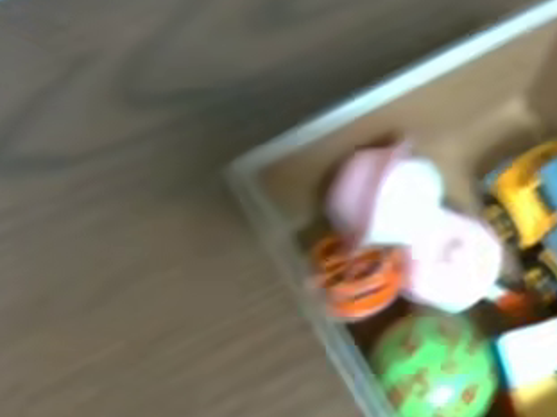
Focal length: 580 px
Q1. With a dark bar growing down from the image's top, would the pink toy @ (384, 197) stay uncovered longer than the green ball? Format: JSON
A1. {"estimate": "no"}

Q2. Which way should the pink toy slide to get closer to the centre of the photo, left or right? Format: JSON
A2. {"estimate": "left"}

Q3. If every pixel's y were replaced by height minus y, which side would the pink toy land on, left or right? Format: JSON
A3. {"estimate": "right"}

